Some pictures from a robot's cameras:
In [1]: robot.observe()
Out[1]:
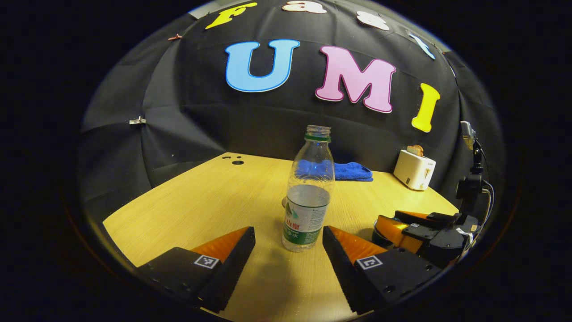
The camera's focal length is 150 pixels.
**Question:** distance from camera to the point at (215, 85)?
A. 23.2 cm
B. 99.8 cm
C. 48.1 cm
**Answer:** C

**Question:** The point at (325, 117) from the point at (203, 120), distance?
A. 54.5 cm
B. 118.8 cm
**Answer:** A

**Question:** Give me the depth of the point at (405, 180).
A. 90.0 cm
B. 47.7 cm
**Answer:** B

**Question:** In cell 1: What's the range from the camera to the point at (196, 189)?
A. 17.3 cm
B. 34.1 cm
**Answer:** B

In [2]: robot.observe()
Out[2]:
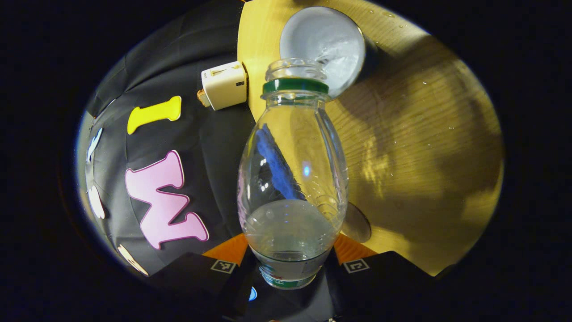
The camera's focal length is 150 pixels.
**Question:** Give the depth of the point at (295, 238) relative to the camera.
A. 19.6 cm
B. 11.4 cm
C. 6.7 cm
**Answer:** C

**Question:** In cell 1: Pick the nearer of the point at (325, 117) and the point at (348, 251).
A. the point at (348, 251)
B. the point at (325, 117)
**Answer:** A

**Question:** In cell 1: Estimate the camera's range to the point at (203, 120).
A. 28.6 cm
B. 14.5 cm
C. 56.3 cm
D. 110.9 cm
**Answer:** C

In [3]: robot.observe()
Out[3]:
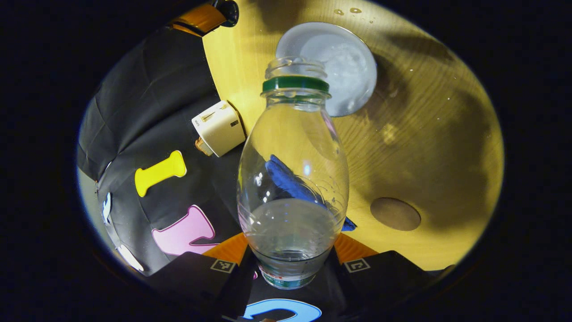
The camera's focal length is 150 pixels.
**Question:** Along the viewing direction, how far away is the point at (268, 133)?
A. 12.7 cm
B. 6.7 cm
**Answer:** B

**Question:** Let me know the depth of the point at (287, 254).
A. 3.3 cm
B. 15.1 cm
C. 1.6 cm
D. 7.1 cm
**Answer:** D

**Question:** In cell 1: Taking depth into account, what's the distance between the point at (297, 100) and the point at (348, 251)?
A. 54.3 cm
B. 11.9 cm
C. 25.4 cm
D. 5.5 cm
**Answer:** A

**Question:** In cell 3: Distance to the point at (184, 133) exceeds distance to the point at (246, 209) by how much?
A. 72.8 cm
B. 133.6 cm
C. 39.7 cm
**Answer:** C

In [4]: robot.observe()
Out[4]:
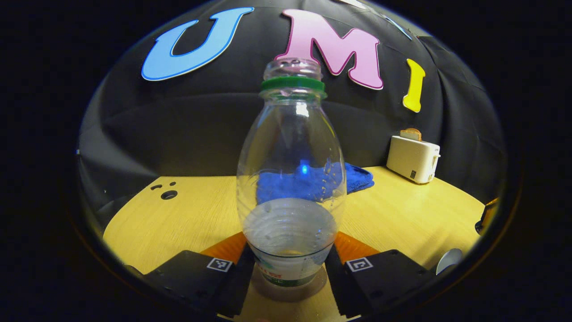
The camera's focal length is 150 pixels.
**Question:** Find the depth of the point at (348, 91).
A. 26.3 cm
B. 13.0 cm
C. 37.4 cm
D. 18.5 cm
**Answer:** C

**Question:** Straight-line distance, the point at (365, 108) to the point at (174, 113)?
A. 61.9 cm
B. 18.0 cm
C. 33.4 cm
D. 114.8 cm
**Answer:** A

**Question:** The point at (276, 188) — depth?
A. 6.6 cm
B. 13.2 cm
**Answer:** A

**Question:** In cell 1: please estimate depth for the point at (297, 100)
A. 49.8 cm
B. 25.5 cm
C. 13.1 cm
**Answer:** A

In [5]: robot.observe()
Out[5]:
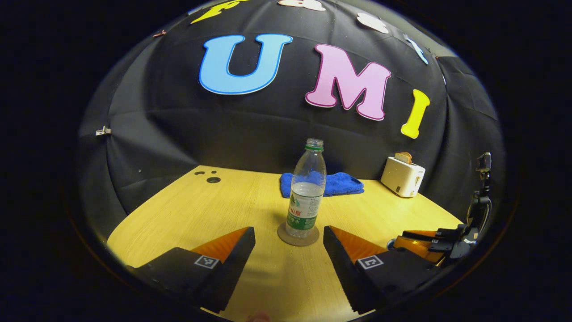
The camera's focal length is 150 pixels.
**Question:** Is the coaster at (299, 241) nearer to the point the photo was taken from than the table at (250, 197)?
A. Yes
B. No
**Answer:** A

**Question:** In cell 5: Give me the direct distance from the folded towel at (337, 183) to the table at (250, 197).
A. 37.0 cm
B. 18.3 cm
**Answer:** A

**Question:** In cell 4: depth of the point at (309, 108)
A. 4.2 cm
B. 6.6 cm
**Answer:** B

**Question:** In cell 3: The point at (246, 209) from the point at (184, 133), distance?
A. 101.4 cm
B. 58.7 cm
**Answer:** B

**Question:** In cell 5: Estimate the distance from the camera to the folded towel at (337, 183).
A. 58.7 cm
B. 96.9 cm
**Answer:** A

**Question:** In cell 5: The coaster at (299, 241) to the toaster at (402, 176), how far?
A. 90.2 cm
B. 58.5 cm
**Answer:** B

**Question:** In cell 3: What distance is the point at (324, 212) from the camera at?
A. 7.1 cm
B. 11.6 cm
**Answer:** A

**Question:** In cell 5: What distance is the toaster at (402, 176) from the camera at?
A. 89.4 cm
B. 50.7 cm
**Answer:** B

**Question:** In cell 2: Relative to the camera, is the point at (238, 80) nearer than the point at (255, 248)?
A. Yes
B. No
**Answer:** B

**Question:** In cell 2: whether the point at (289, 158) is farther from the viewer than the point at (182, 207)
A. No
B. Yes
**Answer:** A

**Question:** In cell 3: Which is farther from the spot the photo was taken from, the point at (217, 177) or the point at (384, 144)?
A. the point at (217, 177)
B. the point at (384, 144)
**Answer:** A

